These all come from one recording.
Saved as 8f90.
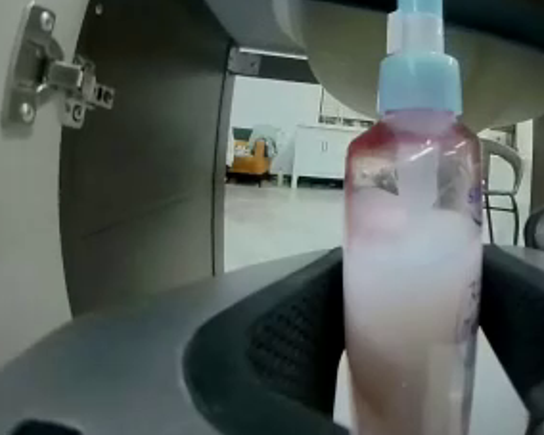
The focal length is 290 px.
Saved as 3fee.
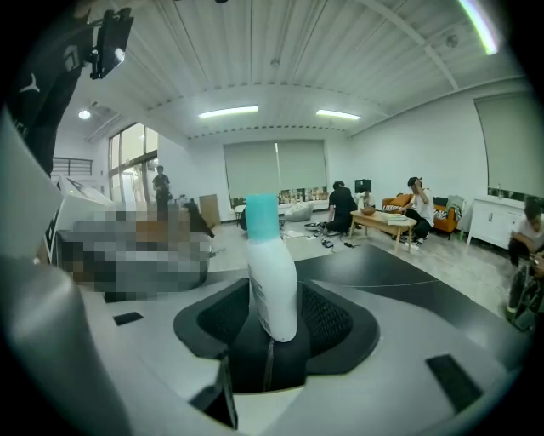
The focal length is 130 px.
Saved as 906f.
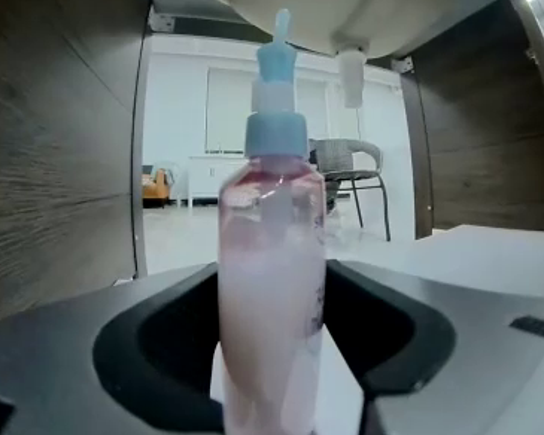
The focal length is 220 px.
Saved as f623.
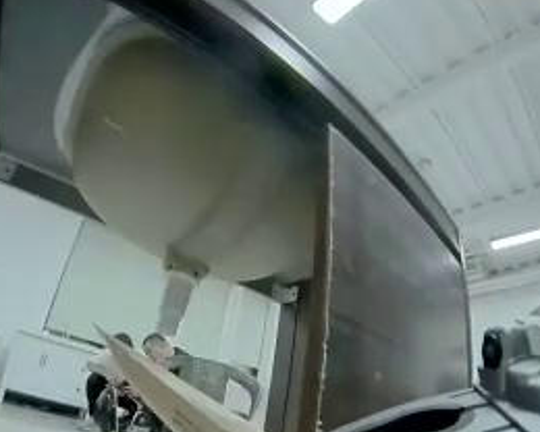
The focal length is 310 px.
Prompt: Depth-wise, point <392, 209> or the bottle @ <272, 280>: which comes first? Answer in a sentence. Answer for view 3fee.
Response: The bottle @ <272, 280> is closest.

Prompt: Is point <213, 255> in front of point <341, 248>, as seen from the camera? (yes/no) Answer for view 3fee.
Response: no

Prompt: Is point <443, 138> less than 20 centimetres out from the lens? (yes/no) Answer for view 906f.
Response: no

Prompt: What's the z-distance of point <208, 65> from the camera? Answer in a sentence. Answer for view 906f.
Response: It's about 337.3 centimetres away.

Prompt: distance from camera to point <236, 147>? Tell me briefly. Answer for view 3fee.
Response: 376.4 centimetres.

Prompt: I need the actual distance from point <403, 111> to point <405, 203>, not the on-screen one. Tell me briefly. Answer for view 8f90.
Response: About 2.6 centimetres.

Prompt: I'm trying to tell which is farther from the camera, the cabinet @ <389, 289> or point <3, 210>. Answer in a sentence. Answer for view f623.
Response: Point <3, 210> is further.

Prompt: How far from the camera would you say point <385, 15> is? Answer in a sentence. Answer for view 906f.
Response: It's roughly 22.8 centimetres from the lens.

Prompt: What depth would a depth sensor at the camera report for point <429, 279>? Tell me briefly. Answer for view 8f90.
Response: Depth: 6.9 centimetres.

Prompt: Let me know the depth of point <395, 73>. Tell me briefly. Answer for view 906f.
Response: Roughly 56.3 centimetres.

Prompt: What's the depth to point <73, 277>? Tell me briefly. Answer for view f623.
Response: 343.4 centimetres, roughly.

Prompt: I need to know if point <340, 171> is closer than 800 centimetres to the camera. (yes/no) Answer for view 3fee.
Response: yes

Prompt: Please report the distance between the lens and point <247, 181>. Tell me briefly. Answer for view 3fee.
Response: Roughly 406.1 centimetres.

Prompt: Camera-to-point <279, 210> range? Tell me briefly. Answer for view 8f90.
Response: Approximately 254.5 centimetres.

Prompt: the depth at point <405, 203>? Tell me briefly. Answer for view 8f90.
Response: Depth: 6.8 centimetres.

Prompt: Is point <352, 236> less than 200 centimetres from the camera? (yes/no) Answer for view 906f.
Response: yes

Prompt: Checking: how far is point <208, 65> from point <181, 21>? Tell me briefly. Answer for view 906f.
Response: Roughly 391.2 centimetres in a straight line.

